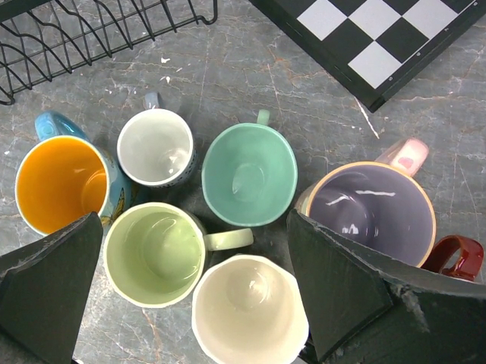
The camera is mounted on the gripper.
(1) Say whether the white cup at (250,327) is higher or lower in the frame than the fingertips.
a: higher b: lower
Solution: b
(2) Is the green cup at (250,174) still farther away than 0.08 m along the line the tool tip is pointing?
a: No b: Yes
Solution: b
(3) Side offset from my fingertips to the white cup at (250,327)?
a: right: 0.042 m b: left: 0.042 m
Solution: a
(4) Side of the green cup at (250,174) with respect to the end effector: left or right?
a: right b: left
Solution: a
